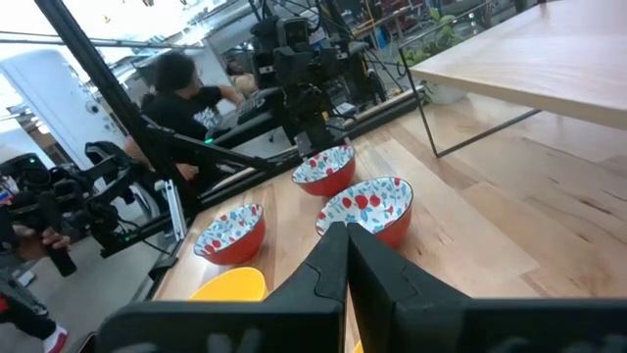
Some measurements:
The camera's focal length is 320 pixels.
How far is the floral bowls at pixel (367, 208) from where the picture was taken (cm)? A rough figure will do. 42 cm
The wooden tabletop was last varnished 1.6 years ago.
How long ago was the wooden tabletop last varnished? 1.6 years ago
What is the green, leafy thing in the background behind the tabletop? a plant
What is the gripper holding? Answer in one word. nothing
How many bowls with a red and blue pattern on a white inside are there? three
